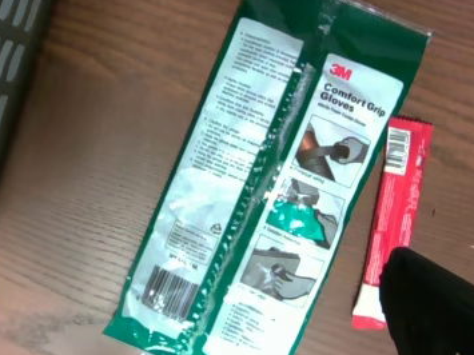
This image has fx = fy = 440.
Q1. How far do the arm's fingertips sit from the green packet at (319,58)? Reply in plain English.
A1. Straight-line range from the fingertips to the green packet at (319,58): 10.1 in.

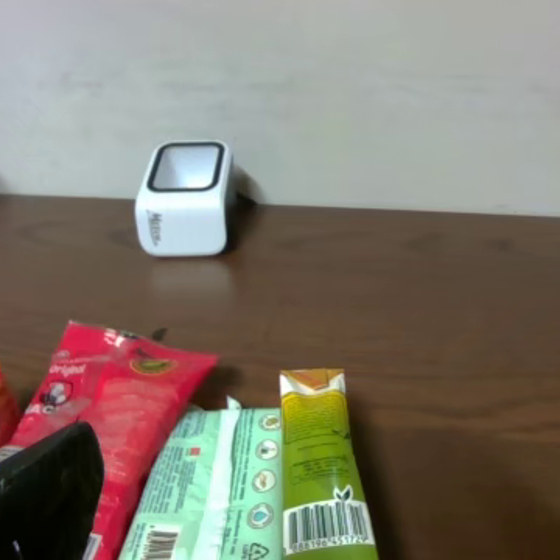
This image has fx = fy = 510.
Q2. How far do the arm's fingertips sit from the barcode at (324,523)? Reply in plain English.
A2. Straight-line range from the fingertips to the barcode at (324,523): 4.8 in.

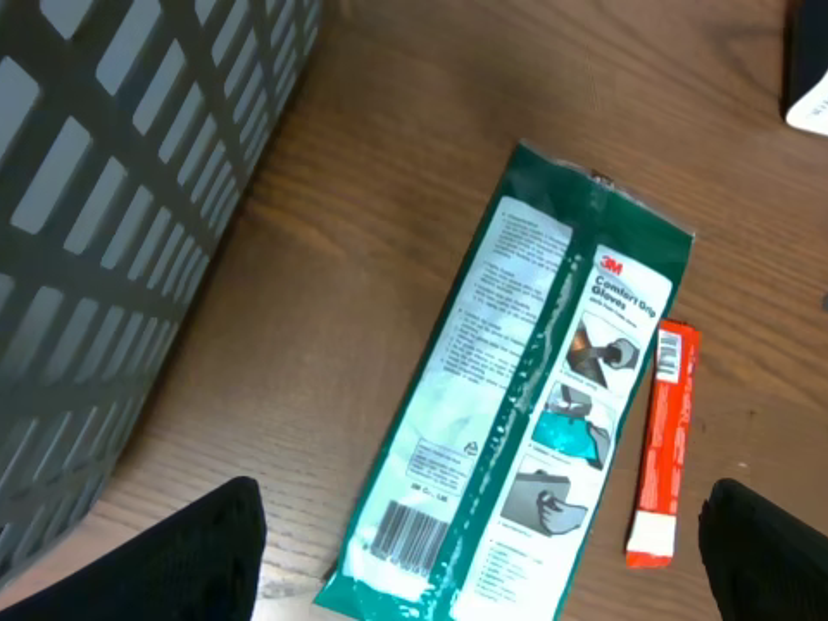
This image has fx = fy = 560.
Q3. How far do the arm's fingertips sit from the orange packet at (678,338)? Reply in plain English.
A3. Straight-line range from the fingertips to the orange packet at (678,338): 12.2 in.

